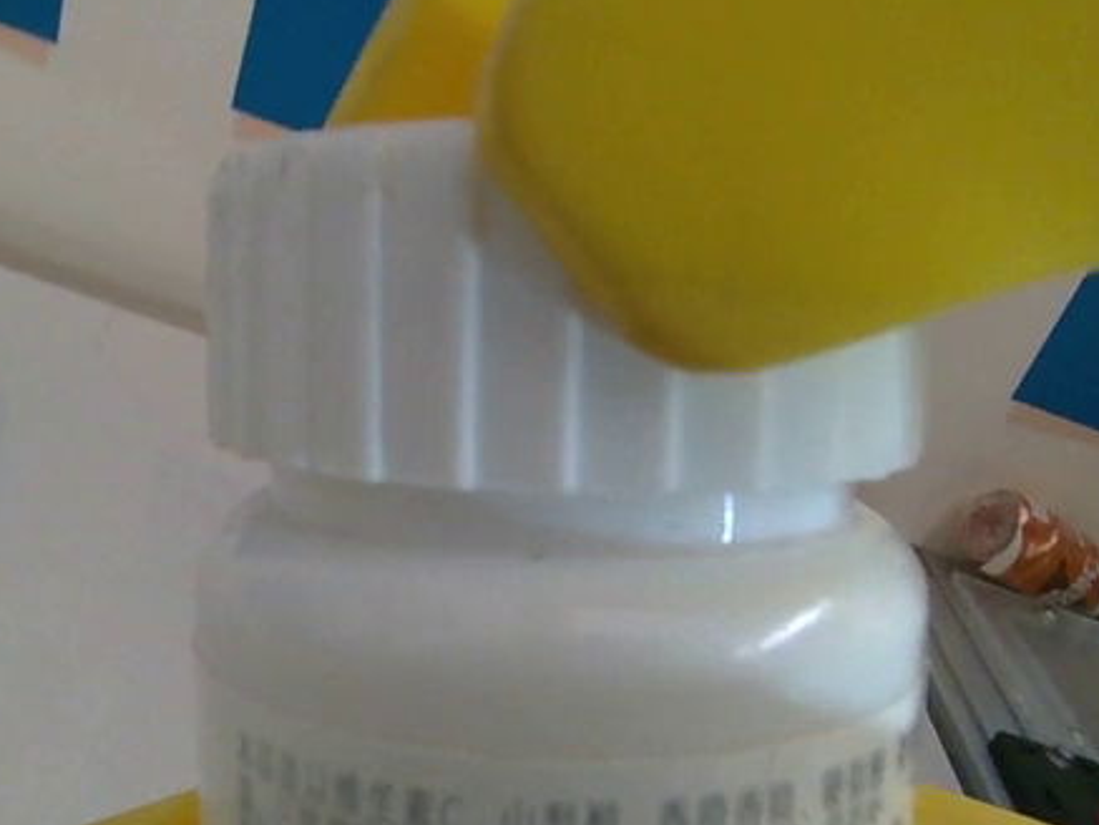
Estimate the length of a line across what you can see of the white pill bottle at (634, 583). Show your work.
Actual size ≈ 4.4 cm
Endpoints: (199, 583), (921, 583)
Apparent size = 921 - 199 = 722 px
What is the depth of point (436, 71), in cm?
7.0
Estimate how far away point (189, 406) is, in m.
0.53
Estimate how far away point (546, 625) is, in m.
0.05
